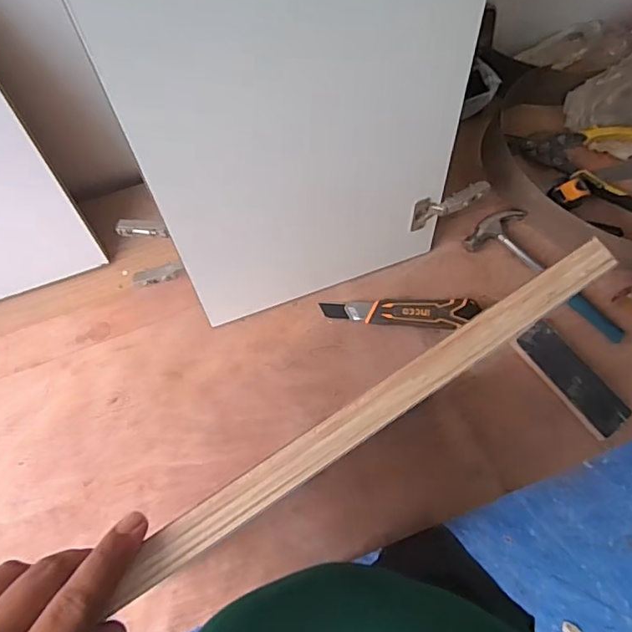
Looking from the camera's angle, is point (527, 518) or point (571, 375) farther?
point (527, 518)

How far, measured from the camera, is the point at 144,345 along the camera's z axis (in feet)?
2.464

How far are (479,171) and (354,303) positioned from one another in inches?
11.61

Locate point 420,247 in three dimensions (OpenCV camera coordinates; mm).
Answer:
(153, -100, 784)

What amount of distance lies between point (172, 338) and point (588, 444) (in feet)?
1.942

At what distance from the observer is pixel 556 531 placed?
50.74 inches

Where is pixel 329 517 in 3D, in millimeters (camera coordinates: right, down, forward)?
(17, 257, 685)

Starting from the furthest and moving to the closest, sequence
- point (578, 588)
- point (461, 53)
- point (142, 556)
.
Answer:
point (578, 588), point (461, 53), point (142, 556)

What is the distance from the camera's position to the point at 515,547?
4.179ft

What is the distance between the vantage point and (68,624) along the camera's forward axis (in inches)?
8.60

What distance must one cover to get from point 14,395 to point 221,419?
28.7 centimetres

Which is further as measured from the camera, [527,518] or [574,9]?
[527,518]

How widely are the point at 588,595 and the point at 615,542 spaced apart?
0.446 ft

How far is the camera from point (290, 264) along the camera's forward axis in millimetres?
779

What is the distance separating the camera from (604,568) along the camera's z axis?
126.9 cm

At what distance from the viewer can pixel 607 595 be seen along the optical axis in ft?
4.119

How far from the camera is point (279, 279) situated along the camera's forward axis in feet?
2.553

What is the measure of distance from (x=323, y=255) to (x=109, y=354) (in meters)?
0.339

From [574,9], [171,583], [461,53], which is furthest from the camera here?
[574,9]

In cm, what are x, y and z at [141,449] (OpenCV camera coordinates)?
(-23.5, 18.0, 71.2)

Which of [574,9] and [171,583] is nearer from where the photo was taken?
[171,583]

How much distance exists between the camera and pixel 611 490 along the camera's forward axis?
4.264 ft

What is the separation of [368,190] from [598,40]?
0.490m
